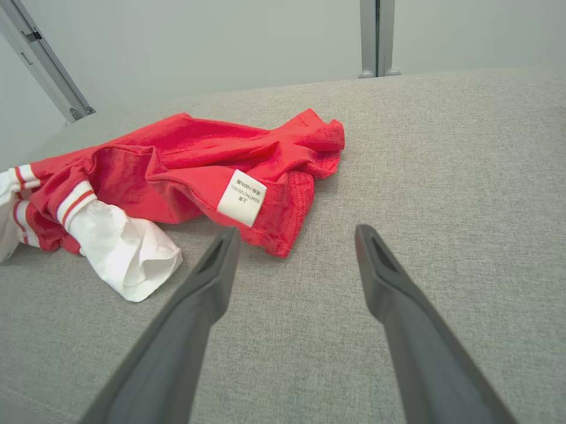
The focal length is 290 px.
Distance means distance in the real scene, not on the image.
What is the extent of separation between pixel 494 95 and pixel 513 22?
1.581 ft

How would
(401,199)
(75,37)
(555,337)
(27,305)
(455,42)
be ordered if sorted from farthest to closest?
(75,37), (455,42), (27,305), (401,199), (555,337)

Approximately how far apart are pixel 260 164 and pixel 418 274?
0.154 meters

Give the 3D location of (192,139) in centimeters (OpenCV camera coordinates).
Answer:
(-9.6, -7.7, 30.9)

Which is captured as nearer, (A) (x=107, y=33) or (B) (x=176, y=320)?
(B) (x=176, y=320)

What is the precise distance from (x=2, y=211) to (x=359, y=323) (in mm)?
322

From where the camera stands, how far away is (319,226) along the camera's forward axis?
9.38 inches

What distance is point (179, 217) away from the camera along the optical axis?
252mm

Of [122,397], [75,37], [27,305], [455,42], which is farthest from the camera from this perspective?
[75,37]

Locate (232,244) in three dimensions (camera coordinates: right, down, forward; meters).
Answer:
(-0.017, 0.011, 0.097)

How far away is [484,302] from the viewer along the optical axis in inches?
6.92

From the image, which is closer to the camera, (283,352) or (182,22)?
(283,352)

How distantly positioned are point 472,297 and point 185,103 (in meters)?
0.493

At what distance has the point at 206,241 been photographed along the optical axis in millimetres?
257

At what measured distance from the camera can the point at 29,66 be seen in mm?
830

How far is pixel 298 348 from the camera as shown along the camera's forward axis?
188 millimetres

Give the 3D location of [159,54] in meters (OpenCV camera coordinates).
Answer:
(-0.373, -0.477, 0.863)

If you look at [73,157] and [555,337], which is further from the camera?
[73,157]

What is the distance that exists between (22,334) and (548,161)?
483 millimetres

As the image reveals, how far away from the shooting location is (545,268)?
17.9cm

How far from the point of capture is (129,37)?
0.844 meters

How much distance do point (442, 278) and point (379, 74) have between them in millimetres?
718

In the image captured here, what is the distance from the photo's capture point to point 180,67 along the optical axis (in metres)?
0.879
